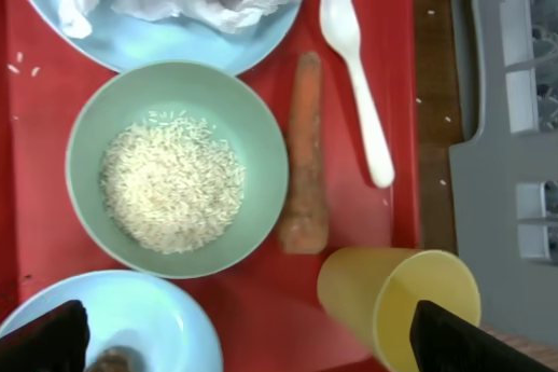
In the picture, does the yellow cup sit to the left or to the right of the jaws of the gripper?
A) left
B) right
B
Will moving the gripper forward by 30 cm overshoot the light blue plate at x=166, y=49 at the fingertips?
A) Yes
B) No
A
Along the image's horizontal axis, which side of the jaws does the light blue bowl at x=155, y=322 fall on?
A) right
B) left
B
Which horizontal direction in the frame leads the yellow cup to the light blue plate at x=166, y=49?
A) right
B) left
B
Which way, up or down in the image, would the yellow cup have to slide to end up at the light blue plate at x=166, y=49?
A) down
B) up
B
